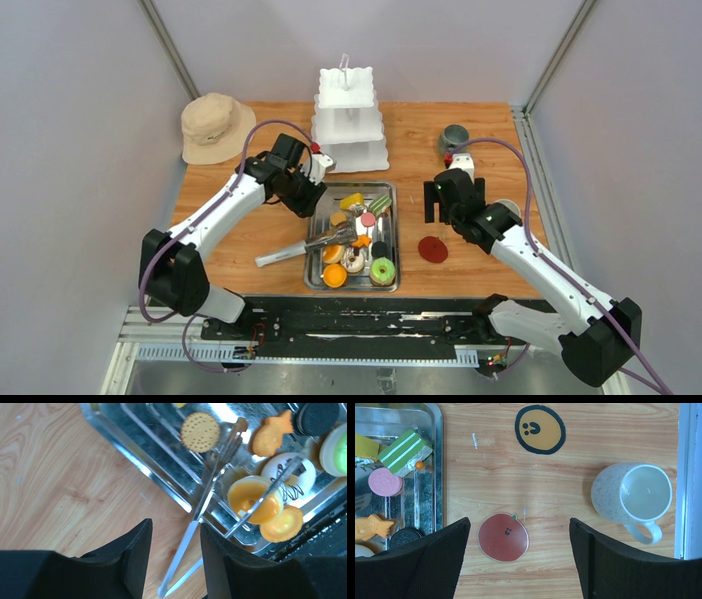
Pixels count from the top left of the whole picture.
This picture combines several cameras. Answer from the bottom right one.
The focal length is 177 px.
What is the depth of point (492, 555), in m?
0.30
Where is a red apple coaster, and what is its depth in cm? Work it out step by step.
Position in the image: (503, 537)
Opposite edges: (489, 517), (516, 559)
Span in the image = √((516 - 489)² + (559 - 517)²) = 50 px
Actual span ≈ 8.6 cm
Distance = focal length · actual span / span in the image = 177 · 8.6 / 50 = 30.4 cm
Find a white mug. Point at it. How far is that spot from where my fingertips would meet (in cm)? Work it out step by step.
Where the fingertips would meet: at (519, 523), depth ≈ 14.9 cm
White mug: at (629, 493), depth ≈ 30.3 cm
Forward = object depth - fingertip depth = 30.3 - 14.9 = 15.4 cm
Right of the fingertips ≈ 18.4 cm
Down from the fingertips ≈ -3.0 cm
Straight-line distance = √(forward² + right² + down²) = √(15.4² + 18.4² + (-3.0)²) = 24.2 cm
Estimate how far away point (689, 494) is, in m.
0.35
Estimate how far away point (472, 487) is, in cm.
29.2
